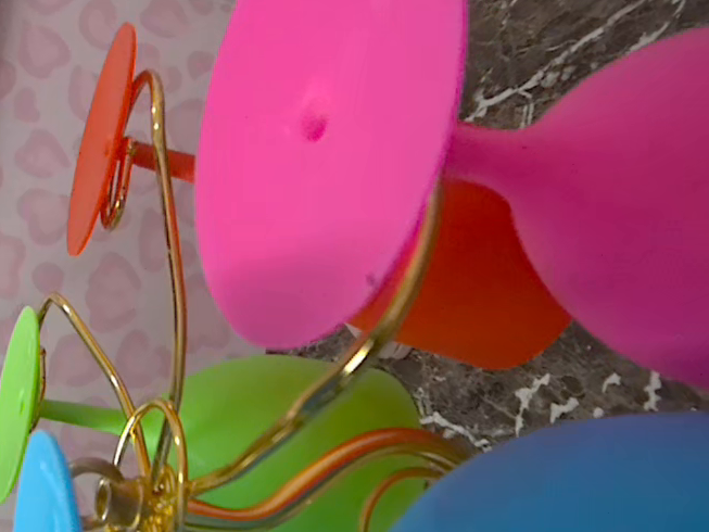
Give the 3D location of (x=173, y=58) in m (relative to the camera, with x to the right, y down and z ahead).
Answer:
(-0.214, -0.234, 0.863)

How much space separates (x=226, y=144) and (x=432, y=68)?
58 millimetres

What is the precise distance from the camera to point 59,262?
0.777 m

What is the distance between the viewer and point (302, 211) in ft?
0.432

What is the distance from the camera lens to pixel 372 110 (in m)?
0.125

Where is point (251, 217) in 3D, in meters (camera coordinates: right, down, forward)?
(-0.020, -0.009, 0.145)

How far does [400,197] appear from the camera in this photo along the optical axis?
0.372 feet

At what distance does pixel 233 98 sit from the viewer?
162 mm

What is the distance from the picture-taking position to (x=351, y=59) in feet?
0.430

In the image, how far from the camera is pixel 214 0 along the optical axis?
0.895m

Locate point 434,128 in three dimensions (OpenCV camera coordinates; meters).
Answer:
(0.009, -0.018, 0.113)

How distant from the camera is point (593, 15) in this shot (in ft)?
1.893

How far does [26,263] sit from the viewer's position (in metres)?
0.756
